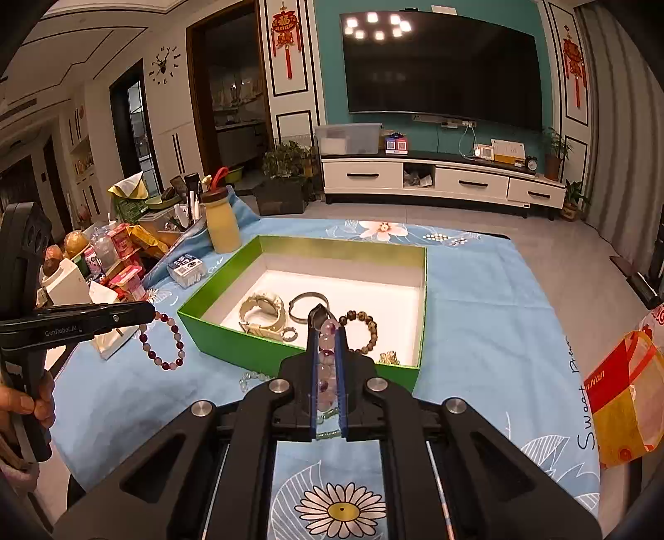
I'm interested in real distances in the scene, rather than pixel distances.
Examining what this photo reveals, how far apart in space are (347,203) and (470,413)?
6.668 feet

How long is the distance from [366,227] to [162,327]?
46.7 cm

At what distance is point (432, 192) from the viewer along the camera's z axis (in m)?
1.723

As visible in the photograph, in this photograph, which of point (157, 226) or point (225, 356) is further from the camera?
point (157, 226)

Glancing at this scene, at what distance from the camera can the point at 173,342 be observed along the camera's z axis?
1.055 feet

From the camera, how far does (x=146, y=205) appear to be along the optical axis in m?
0.634

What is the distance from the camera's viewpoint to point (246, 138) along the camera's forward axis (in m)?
3.190

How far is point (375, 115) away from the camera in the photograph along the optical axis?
1777mm

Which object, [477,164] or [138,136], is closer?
[477,164]

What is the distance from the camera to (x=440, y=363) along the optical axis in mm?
265

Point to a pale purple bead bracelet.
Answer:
(326, 343)

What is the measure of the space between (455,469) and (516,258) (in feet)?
1.700

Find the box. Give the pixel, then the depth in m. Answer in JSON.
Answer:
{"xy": [233, 341], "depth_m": 0.252}

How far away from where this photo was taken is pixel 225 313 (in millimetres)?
359

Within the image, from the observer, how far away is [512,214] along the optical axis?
1.655 meters

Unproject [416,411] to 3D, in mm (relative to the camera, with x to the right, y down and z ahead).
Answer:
(26, 42, 64)

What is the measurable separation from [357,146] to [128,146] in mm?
3468

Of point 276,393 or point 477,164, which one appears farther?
point 477,164

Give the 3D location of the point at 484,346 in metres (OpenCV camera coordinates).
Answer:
(0.199, 0.097, 0.272)
